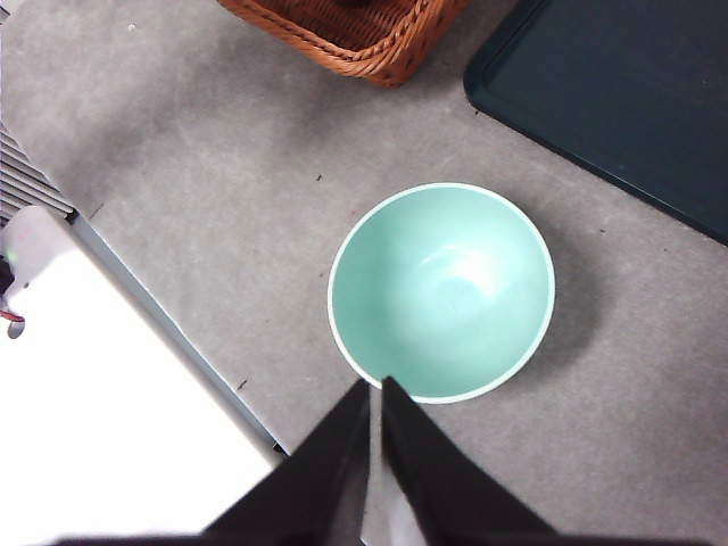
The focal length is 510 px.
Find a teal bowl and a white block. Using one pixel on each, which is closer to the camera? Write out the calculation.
Teal bowl: pixel (441, 290), depth ≈ 32.4 cm
White block: pixel (104, 386), depth ≈ 38.2 cm
Depths: 32.4 < 38.2
Closer: teal bowl
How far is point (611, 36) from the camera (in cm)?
33.6
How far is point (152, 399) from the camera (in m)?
0.36
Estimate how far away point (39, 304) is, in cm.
43.2
